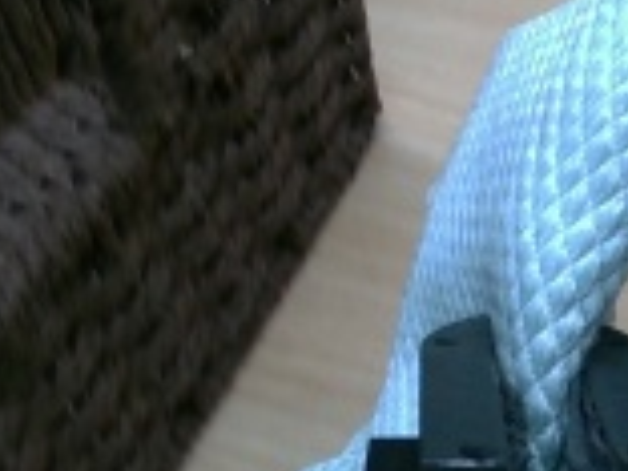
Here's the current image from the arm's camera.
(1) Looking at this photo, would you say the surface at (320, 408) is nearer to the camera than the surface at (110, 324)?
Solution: no
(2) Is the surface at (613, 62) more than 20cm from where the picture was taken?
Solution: no
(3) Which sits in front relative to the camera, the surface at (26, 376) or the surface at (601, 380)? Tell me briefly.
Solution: Going with the surface at (601, 380).
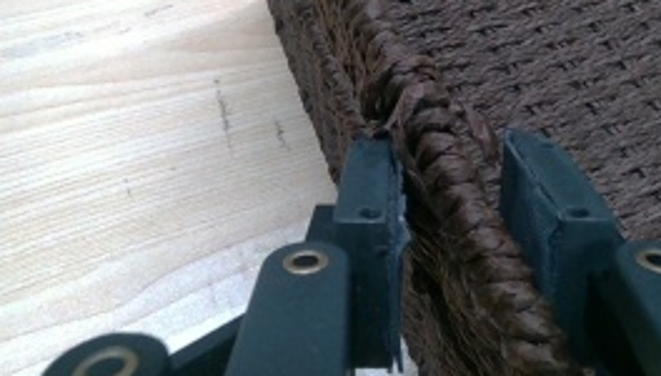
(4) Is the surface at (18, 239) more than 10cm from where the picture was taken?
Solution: yes
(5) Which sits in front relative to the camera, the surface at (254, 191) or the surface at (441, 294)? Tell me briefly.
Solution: Going with the surface at (441, 294).
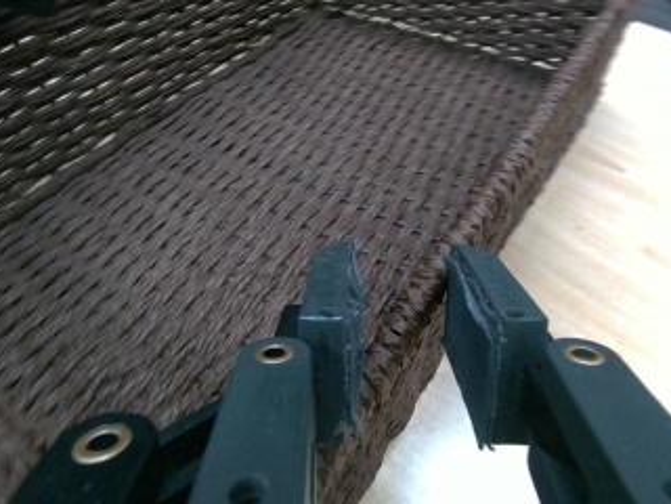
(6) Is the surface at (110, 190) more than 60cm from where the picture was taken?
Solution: no
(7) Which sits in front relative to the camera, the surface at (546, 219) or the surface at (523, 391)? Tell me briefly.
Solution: Going with the surface at (523, 391).
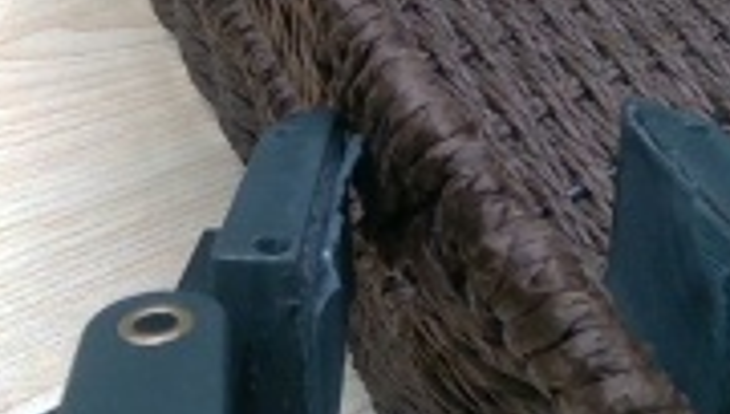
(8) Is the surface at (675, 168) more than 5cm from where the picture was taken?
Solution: yes
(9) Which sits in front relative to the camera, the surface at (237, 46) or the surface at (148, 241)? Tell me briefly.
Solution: Going with the surface at (237, 46).
